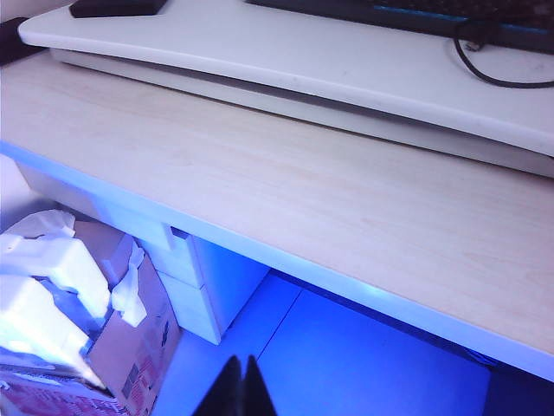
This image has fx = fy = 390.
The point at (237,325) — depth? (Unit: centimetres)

It's 104.9 cm away.

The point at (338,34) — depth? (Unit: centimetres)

It's 45.1 cm away.

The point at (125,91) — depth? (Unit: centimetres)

It's 49.9 cm away.

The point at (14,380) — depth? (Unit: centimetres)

It's 67.4 cm away.

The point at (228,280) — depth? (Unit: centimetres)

It's 93.5 cm away.

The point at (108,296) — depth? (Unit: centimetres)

It's 73.7 cm away.

